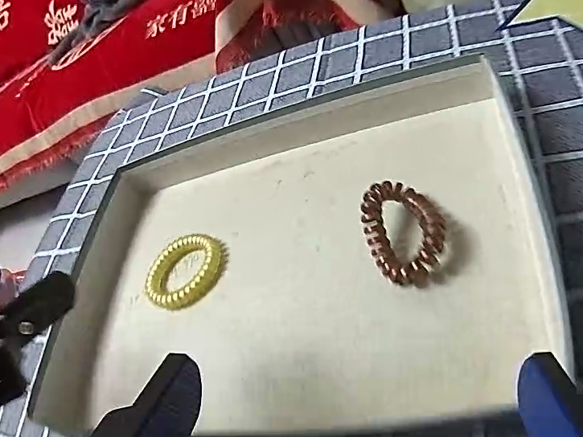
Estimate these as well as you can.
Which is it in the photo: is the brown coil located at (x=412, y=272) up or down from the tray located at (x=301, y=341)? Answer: Up.
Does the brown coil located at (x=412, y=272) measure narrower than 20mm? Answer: No.
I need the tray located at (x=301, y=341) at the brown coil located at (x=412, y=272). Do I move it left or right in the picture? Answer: Right.
